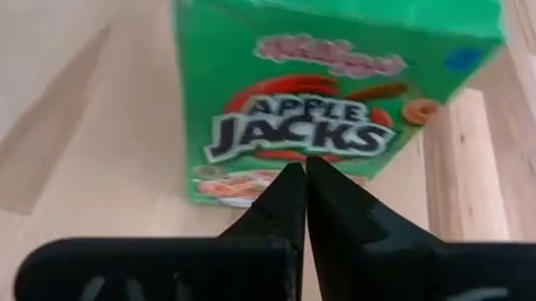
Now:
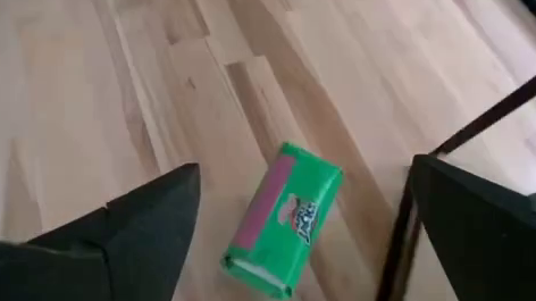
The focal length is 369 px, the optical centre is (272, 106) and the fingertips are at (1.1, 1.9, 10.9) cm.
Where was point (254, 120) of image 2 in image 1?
[438, 177]
